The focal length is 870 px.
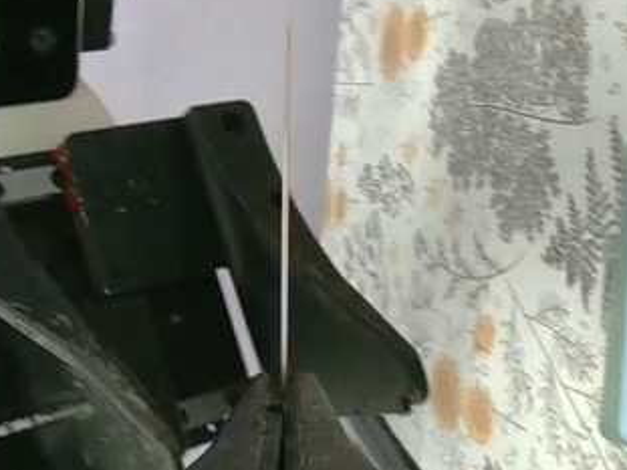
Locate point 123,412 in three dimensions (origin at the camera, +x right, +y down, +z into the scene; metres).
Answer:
(-0.040, 0.037, 0.180)

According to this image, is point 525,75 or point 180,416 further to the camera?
point 525,75

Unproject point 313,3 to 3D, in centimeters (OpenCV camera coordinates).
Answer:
(-0.1, -19.0, 73.0)

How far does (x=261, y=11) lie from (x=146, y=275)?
519mm

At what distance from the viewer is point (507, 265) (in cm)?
39.4

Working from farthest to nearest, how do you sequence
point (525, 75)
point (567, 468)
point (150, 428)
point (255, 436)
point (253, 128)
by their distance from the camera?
point (525, 75), point (567, 468), point (253, 128), point (150, 428), point (255, 436)

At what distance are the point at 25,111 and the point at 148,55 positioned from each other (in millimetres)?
461

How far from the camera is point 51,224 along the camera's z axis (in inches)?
9.89

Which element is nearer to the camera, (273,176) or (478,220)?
(273,176)

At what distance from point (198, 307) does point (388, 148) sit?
0.308 m

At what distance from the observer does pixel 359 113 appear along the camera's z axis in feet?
1.987

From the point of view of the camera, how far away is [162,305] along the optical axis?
0.840 feet

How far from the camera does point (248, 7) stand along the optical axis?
0.726m

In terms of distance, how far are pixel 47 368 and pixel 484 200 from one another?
0.256 m

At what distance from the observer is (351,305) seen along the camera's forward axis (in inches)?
8.47

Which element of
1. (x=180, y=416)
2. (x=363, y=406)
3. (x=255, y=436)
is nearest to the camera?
(x=255, y=436)

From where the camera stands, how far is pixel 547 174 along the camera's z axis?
363mm

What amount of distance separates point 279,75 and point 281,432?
2.144 feet

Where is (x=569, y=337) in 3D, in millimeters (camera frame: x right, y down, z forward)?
(100, 41, 343)

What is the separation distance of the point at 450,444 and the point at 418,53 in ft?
0.715

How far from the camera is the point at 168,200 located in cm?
25.9

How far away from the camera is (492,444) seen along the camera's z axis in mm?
404

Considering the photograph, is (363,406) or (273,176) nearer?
(363,406)
